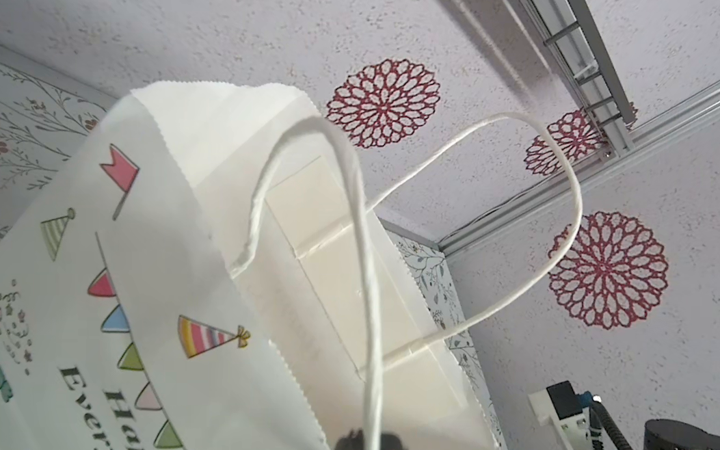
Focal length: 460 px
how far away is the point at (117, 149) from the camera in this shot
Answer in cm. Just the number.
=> 15.2
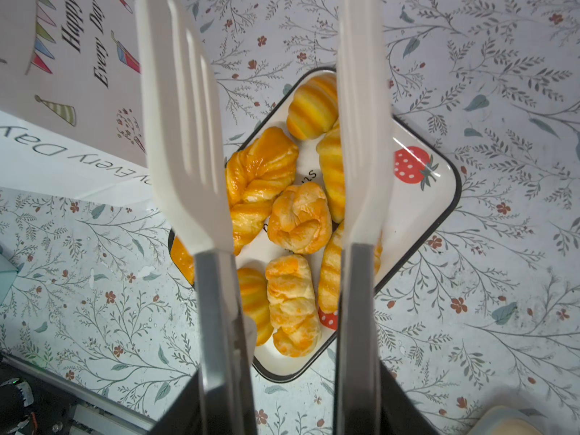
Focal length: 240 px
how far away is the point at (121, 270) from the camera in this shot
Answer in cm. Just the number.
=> 39.6
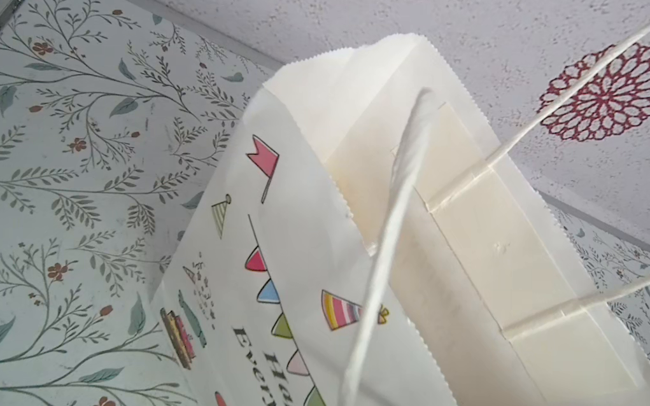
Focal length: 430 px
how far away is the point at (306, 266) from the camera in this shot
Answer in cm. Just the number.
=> 16.1
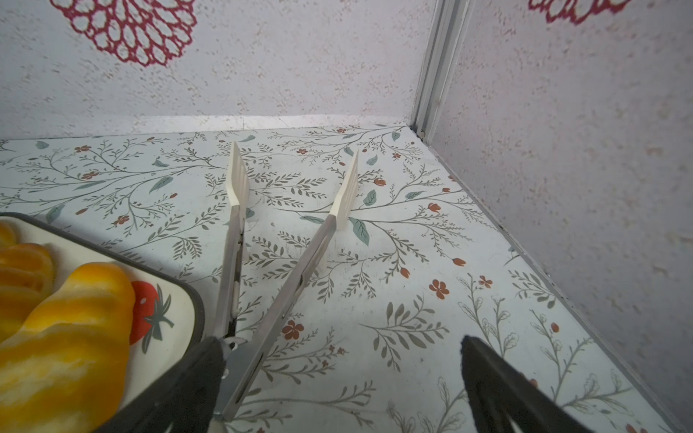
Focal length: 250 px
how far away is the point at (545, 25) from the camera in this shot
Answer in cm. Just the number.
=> 27.3
